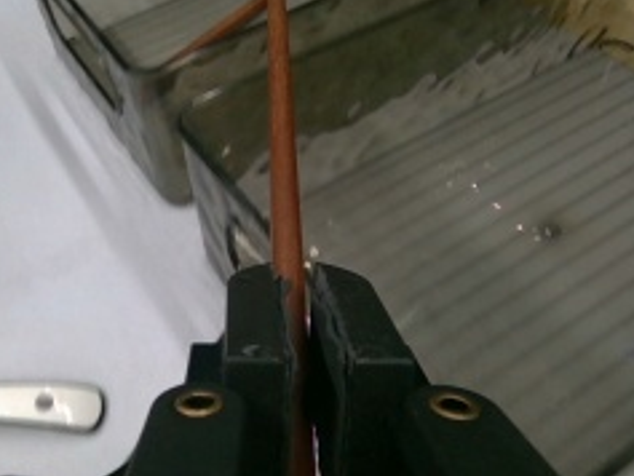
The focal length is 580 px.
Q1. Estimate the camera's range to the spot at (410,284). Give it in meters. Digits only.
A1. 0.243

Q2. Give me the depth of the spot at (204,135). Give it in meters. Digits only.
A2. 0.202

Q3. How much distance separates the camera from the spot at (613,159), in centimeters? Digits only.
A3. 28.8

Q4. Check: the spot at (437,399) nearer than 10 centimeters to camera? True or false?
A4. true

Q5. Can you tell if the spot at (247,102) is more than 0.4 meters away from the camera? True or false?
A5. false

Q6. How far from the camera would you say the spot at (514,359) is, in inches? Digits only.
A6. 8.9

